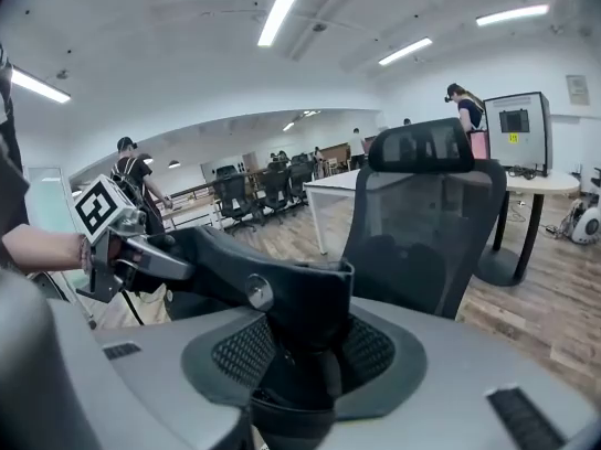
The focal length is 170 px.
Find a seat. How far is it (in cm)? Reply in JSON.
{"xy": [230, 189], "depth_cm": 257.1}
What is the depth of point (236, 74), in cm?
280.1
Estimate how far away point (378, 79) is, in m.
4.282
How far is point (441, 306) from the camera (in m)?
0.348
